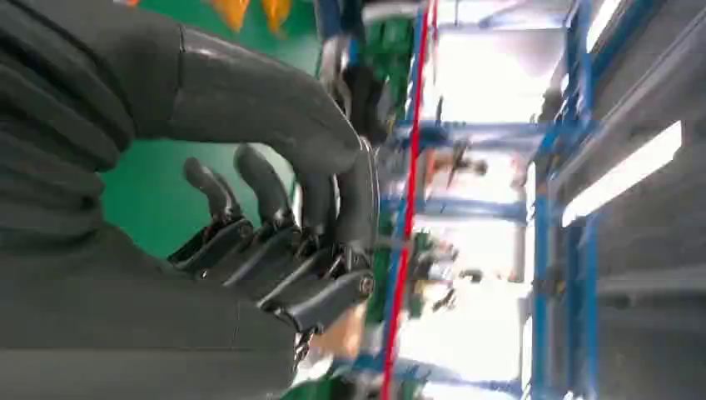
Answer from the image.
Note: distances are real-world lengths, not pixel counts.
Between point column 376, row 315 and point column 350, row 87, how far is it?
1.924 m

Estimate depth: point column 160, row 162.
0.436 m

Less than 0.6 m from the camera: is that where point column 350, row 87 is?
no

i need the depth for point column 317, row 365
1.079 m

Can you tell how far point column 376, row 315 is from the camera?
2.575 m

